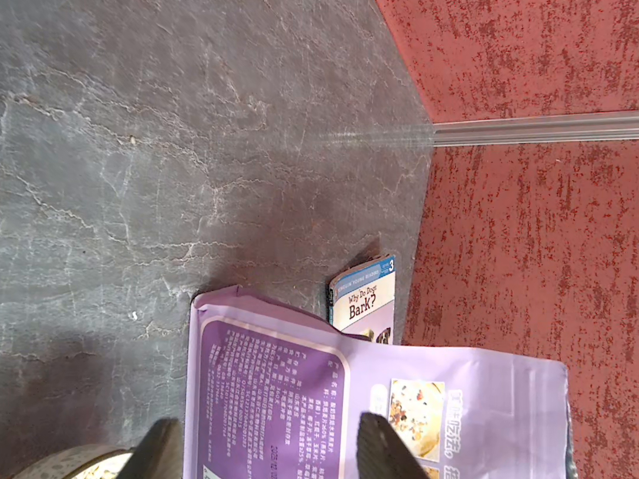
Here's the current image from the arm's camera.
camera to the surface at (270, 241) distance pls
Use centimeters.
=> roughly 36 cm
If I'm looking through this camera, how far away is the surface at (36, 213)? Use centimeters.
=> roughly 18 cm
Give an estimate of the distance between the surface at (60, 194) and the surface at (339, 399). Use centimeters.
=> roughly 19 cm
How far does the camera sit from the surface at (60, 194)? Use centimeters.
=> roughly 19 cm
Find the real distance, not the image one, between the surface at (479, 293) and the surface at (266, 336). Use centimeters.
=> roughly 58 cm
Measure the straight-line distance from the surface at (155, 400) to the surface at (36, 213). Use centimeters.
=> roughly 14 cm
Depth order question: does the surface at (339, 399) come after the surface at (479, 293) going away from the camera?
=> no
